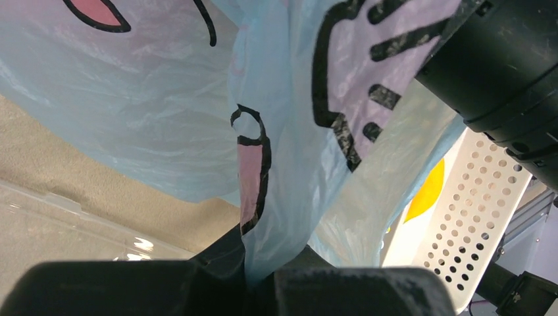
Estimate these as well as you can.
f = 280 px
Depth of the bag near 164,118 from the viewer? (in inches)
7.3 in
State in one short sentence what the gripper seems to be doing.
The gripper seems to be grasping or handling a thin, light blue plastic sheet or bag.
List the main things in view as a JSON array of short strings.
["light blue plastic bag or sheet with pink and black print", "black gripper fingers", "white perforated container", "yellow object", "clear plastic container or lid", "black cylindrical equipment", "beige surface"]
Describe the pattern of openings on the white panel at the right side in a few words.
rows of small round holes
